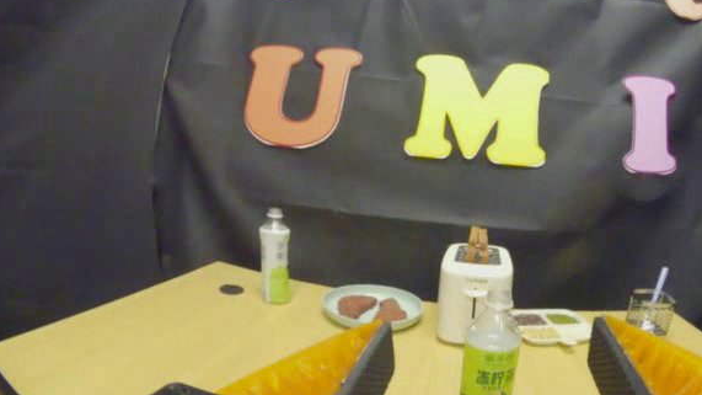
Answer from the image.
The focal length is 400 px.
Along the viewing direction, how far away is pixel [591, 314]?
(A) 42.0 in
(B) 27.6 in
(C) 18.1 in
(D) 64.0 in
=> (B)
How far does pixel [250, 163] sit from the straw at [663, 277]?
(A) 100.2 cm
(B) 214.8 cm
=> (A)
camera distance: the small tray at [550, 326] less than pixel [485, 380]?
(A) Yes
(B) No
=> (B)
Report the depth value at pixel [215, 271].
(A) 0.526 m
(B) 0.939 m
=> (B)
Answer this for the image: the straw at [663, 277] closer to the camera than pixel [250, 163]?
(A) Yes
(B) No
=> (A)
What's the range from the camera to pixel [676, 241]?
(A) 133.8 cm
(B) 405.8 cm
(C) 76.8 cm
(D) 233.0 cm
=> (C)
